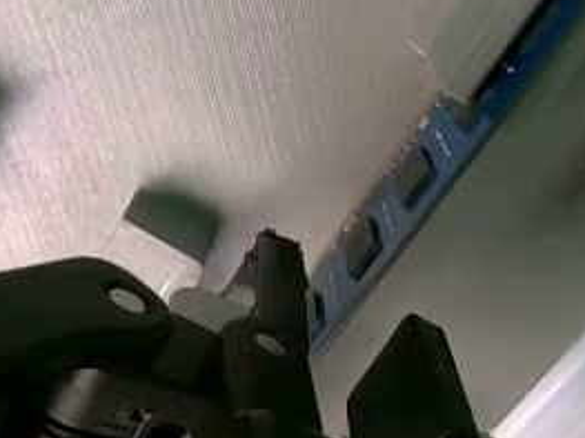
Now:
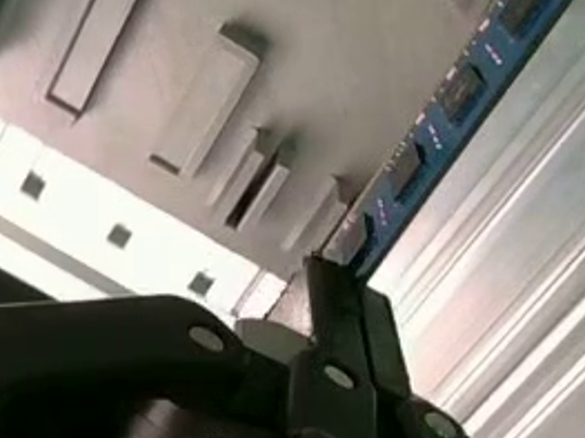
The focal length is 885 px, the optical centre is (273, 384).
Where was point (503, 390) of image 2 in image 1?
out of view
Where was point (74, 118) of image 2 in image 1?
out of view
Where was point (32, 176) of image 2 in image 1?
out of view
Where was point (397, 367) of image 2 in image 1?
moved
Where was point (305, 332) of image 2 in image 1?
moved
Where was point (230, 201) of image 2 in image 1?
out of view
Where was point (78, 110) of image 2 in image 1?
out of view
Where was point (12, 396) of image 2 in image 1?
on the gripper
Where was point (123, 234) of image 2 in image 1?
out of view
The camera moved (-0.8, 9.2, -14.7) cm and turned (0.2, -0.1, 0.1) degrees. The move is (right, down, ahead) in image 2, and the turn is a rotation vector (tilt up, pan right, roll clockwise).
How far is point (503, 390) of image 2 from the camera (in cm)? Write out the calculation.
Same point in image 1: out of view, so can't triangulate
Depth by eye ≈ 39.8 cm
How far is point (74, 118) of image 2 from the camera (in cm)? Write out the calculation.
Same point in image 1: out of view, so can't triangulate
Depth by eye ≈ 32.8 cm
